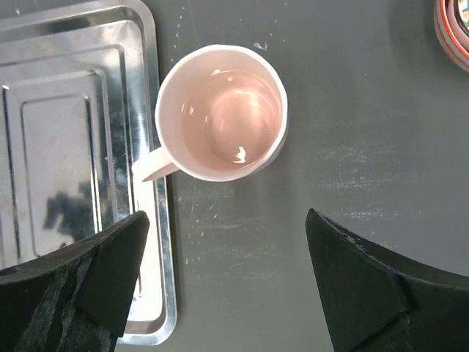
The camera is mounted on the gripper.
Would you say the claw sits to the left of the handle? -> Nope
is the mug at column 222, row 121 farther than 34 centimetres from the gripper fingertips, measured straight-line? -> Nope
